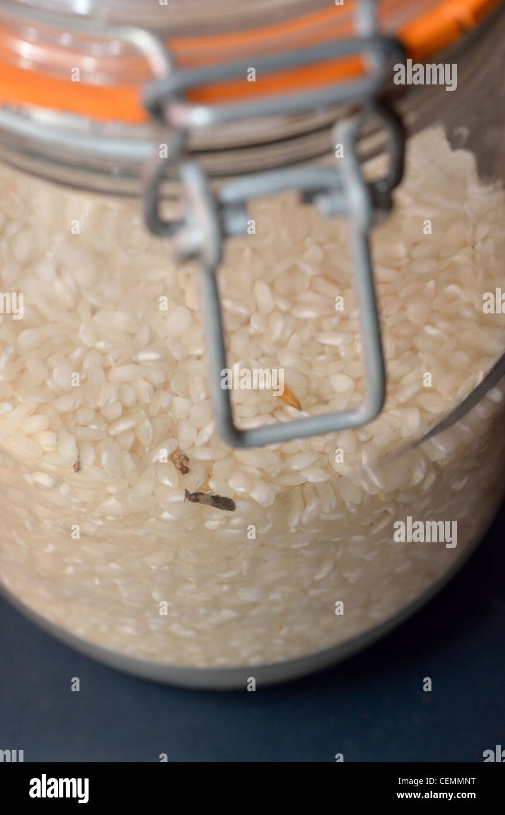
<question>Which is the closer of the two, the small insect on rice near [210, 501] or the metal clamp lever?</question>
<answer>The metal clamp lever.</answer>
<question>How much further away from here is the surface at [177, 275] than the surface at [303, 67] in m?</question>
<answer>0.056m.</answer>
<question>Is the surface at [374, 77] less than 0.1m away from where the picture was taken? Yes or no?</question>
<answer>No.</answer>
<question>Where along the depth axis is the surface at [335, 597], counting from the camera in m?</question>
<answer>0.348m.</answer>
